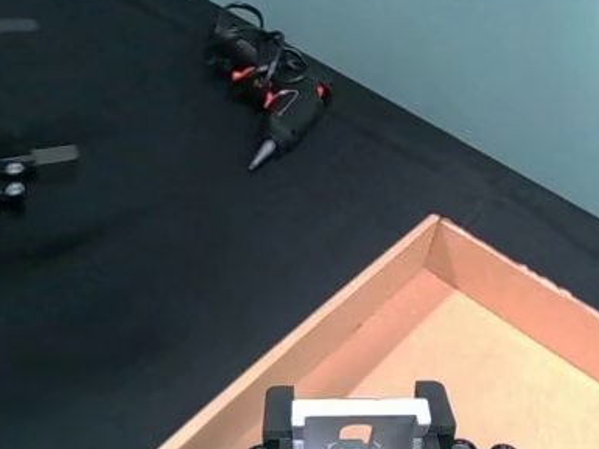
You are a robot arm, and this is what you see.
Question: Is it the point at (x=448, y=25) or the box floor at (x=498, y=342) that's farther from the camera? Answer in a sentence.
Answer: Depth comparison of the point at (x=448, y=25) and the box floor at (x=498, y=342): the farther is the point at (x=448, y=25).

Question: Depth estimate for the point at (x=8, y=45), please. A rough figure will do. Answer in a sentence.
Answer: As far as I can tell, the point at (x=8, y=45) is 11 inches from the camera.

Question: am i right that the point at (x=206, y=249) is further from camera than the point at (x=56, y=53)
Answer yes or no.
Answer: no

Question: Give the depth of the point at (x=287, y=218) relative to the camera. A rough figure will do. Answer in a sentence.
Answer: In this image, the depth of the point at (x=287, y=218) is roughly 15 inches.

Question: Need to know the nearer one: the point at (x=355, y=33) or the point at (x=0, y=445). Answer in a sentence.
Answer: Of the point at (x=0, y=445) and the point at (x=355, y=33), the one nearer the lens is the point at (x=0, y=445).

